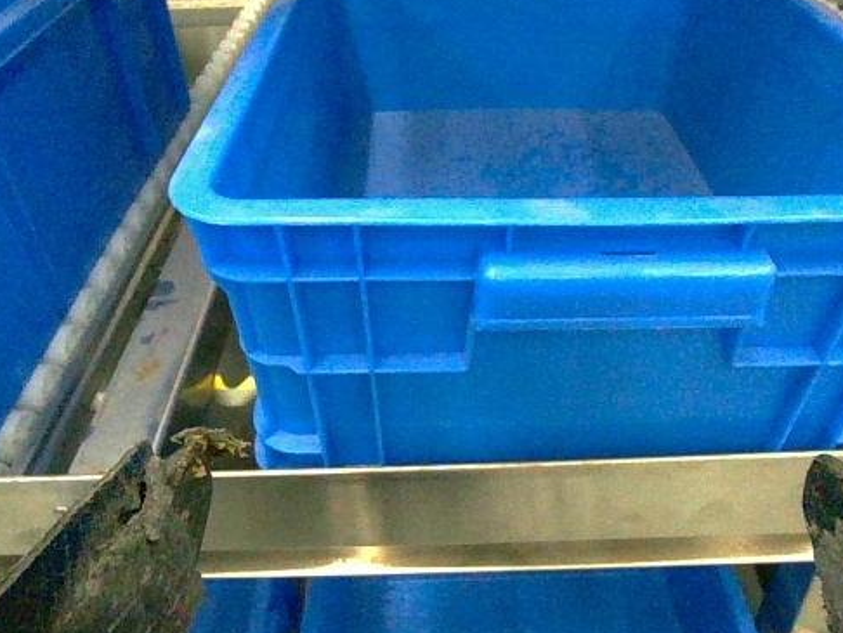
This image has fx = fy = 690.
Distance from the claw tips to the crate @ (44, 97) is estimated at 428 mm.
